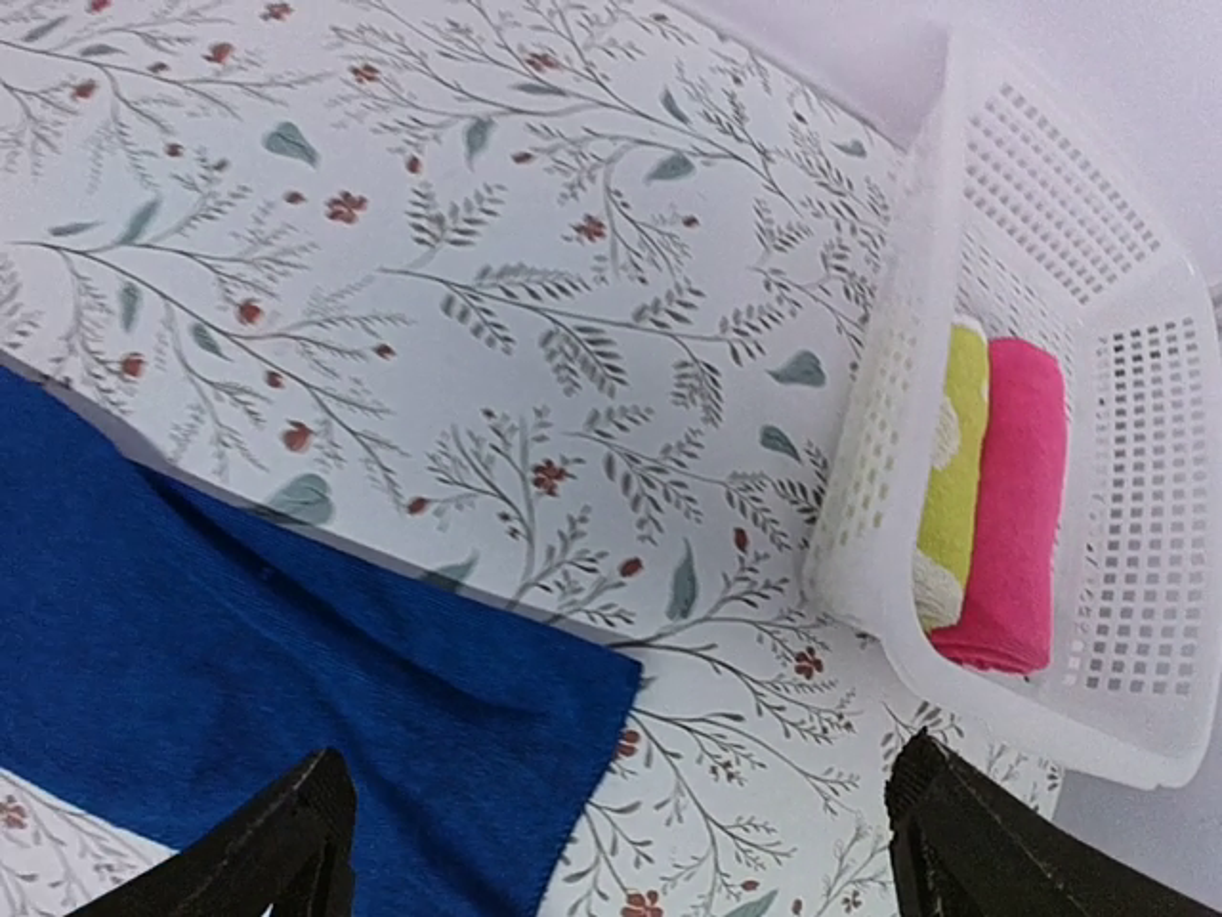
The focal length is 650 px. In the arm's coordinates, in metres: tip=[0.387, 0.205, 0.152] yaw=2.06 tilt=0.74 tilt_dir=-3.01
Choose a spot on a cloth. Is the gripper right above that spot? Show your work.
Cloth: at (193, 644)
Where the gripper would land: (504, 692)
Error right in the image ≈ -0.113 m
Error up in the image ≈ 0.013 m
Image right, in the arm's axes = (cos(yaw), sin(yaw)) = (cos(2.06), sin(2.06)) = (-0.470, 0.883)
Image up, in the arm's axes = (-sin(yaw), cos(yaw)) = (-0.883, -0.470)
Move = error right × image right + error up × image up = -0.113 × (-0.470, 0.883) + 0.013 × (-0.883, -0.470) = (0.042, -0.106) m
Goal = tip + move = (0.387, 0.205) + (0.042, -0.106) = (0.429, 0.099) m
Length of the move = √(0.042² + (-0.106)²) = 0.114 m
Lined up (within 0.02 m)? 0.114 ≥ 0.02, so no
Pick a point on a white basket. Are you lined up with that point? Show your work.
White basket: at (1020, 228)
Where the gripper would land: (504, 692)
Error right in the image ≈ 0.318 m
Error up in the image ≈ 0.252 m
Image right, in the arm's axes = (cos(yaw), sin(yaw)) = (cos(2.06), sin(2.06)) = (-0.470, 0.883)
Image up, in the arm's axes = (-sin(yaw), cos(yaw)) = (-0.883, -0.470)
Move = error right × image right + error up × image up = 0.318 × (-0.470, 0.883) + 0.252 × (-0.883, -0.470) = (-0.372, 0.162) m
Goal = tip + move = (0.387, 0.205) + (-0.372, 0.162) = (0.015, 0.367) m
Length of the move = √((-0.372)² + 0.162²) = 0.406 m
Lined up (within 0.02 m)? 0.406 ≥ 0.02, so no
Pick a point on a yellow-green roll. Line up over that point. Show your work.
Yellow-green roll: at (948, 524)
Where the gripper would land: (504, 692)
Error right in the image ≈ 0.156 m
Error up in the image ≈ 0.054 m
Image right, in the arm's axes = (cos(yaw), sin(yaw)) = (cos(2.06), sin(2.06)) = (-0.470, 0.883)
Image up, in the arm's axes = (-sin(yaw), cos(yaw)) = (-0.883, -0.470)
Move = error right × image right + error up × image up = 0.156 × (-0.470, 0.883) + 0.054 × (-0.883, -0.470) = (-0.121, 0.112) m
Goal = tip + move = (0.387, 0.205) + (-0.121, 0.112) = (0.266, 0.317) m
Length of the move = √((-0.121)² + 0.112²) = 0.165 m
Already lined up (within 0.02 m)? 0.165 ≥ 0.02, so no
